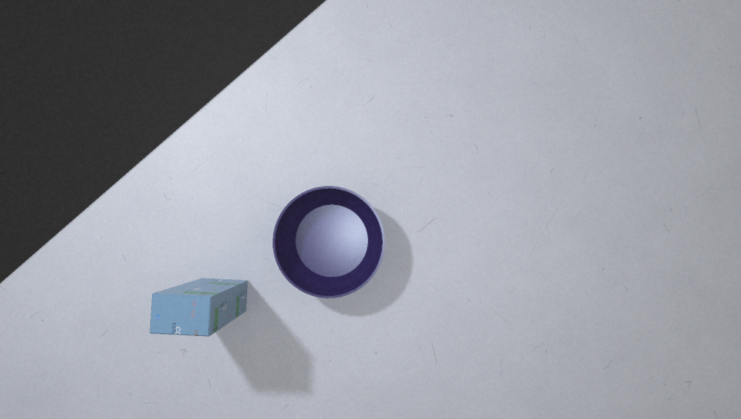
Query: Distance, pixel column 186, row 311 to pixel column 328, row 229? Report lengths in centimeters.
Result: 13.5
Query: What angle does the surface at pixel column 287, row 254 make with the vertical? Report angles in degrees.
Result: 25
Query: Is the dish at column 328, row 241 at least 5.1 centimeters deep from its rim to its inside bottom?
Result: no
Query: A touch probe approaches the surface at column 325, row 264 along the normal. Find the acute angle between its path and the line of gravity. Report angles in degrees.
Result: 0
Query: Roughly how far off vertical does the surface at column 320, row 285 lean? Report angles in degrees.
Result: 24
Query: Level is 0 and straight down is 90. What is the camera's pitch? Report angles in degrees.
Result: 88
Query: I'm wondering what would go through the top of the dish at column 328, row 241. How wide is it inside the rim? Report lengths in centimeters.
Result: 8.2
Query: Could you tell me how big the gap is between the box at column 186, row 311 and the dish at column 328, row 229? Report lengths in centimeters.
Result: 3.4
